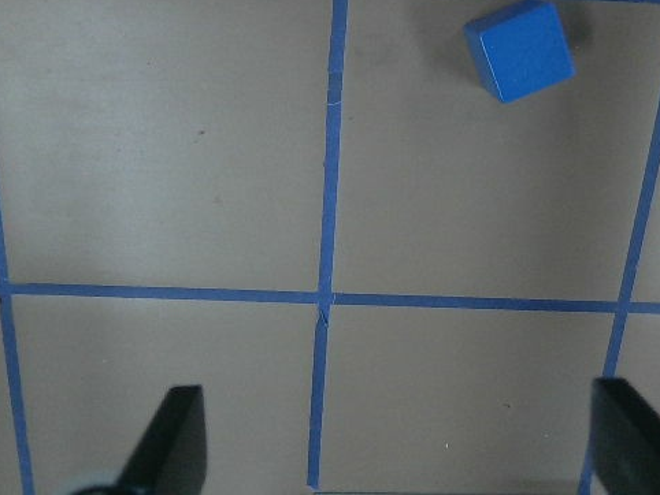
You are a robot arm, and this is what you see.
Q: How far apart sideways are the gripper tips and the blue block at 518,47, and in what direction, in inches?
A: From here, 3.6 in to the right.
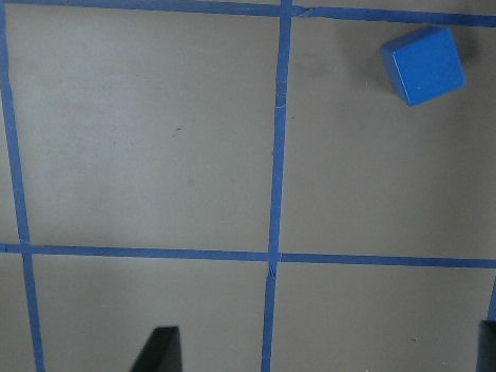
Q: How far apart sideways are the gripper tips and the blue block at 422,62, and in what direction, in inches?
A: From here, 3.6 in to the right.
